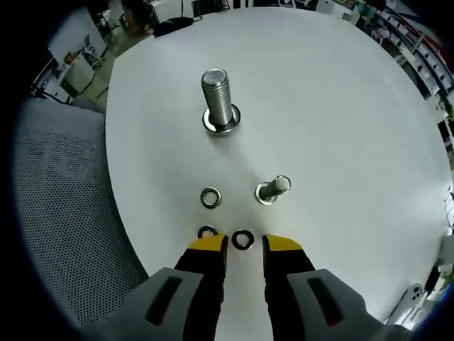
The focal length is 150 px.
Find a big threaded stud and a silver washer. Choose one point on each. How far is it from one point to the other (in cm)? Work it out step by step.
Big threaded stud: pixel (218, 99), depth ≈ 10.1 cm
Silver washer: pixel (211, 197), depth ≈ 13.4 cm
Gap in the image plane ≈ 7.8 cm
Depth gap = 13.4 - 10.1 = 3.3 cm
Straight-line distance = sqrt(gap in the image plane^2 + depth gap^2) = sqrt(7.8^2 + 3.3^2) = 8.5 cm
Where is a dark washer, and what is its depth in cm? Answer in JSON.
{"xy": [242, 239], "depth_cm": 12.4}
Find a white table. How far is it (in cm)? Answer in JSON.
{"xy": [340, 106], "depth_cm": 15.9}
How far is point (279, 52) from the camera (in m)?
0.189
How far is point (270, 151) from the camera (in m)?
0.144
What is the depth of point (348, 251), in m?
0.115
